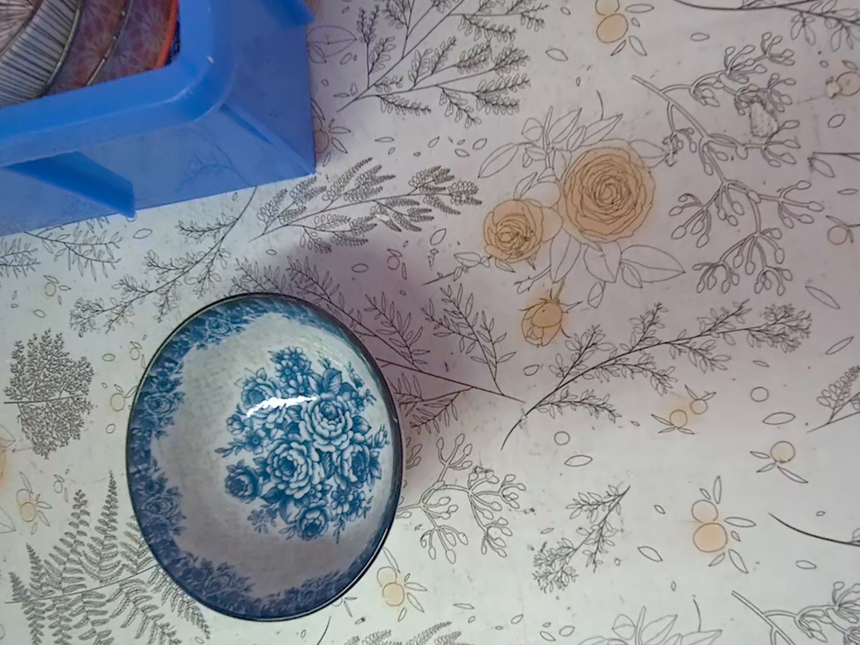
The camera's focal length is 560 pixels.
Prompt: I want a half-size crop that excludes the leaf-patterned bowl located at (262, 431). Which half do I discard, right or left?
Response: Left.

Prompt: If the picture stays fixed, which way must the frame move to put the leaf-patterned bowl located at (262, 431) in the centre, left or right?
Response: Left.

